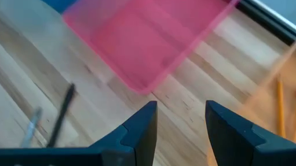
what is distance of the orange bin at 284,123 to the camera

28.3 centimeters.

Compute the depth of the surface at 292,37 in camera coordinates.

30.2 centimeters.

Can you tell how far the surface at 70,11 is from the camera?

30.9 centimeters.

At what distance from the camera does the pink bin at 151,36 appear?

35.4 centimeters.

Judge whether the surface at 248,79 lies more than 60 centimeters away from the camera. True or false?

False.

camera to the surface at 64,33 distance pls

37.7 centimeters.

Determine the distance from the orange bin at 284,123 to the surface at 70,11.

38.7 centimeters.

Does the surface at 282,51 fall at a range of less than 80 centimeters from the camera? True or false?

True.

